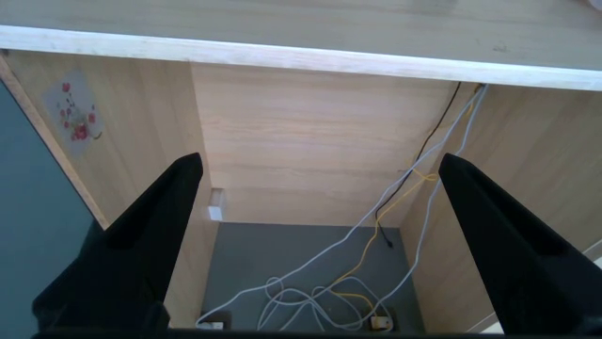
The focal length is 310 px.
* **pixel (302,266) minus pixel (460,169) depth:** 109 centimeters
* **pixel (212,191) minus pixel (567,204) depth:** 50 centimeters
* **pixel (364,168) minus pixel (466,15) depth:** 78 centimeters
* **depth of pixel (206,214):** 106 centimeters
